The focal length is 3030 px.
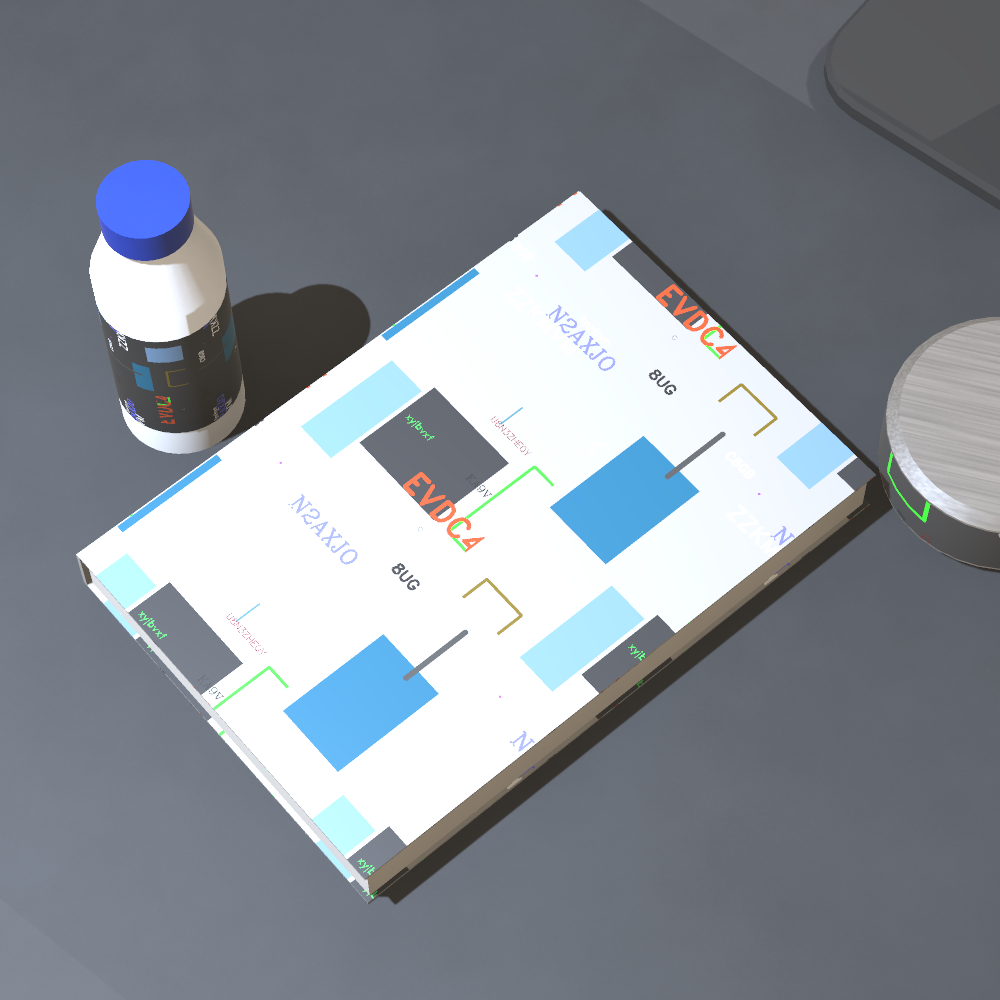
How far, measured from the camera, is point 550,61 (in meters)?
1.142

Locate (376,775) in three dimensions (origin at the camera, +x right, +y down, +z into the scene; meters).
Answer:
(-0.040, 0.089, 0.982)

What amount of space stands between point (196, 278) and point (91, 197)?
0.485ft

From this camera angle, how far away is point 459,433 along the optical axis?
1.041m

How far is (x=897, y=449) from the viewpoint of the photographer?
102.5 cm

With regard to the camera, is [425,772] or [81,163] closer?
[425,772]

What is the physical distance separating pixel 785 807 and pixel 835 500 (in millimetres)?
107

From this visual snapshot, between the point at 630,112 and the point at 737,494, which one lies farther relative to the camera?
the point at 630,112

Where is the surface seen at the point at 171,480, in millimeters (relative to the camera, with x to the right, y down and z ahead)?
(-115, -7, 1059)

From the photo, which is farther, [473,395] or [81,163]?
[81,163]

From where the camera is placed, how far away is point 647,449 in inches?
40.86

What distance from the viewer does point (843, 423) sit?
1067 mm

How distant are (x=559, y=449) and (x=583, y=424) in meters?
0.013

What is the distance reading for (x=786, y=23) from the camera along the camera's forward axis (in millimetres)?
1150

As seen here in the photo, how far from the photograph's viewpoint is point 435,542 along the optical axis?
3.352 feet

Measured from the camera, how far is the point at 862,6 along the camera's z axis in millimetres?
1142

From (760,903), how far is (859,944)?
34mm
